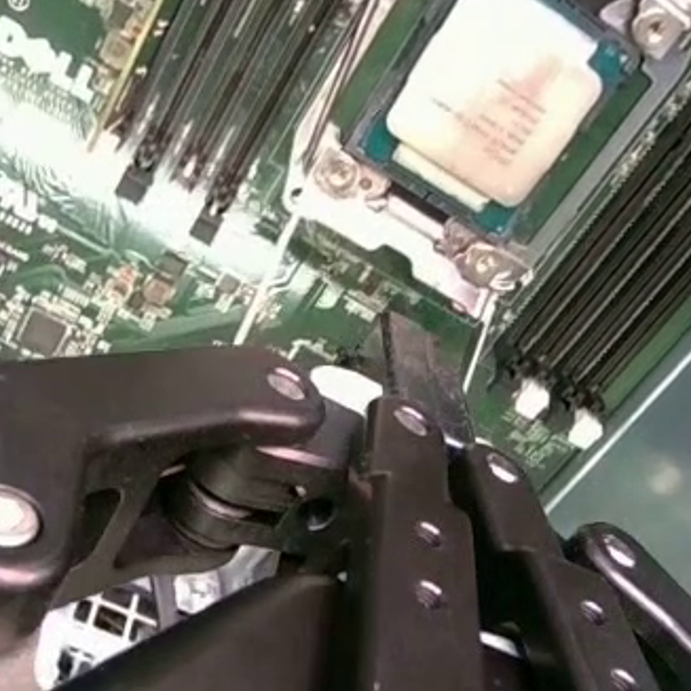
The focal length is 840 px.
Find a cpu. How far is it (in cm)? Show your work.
Pixel: (499, 91)
Endpoints: (425, 49), (564, 145)
Apparent span = sqrt((564 - 425)**2 + (145 - 49)**2) = 169 px
True span ~ 4.3 cm
Depth = focal length * true span / apparent span = 840 * 4.3 / 169 = 21.4 cm
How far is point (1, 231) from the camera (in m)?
0.230
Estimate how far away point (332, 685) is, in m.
0.073
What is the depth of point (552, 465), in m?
0.275
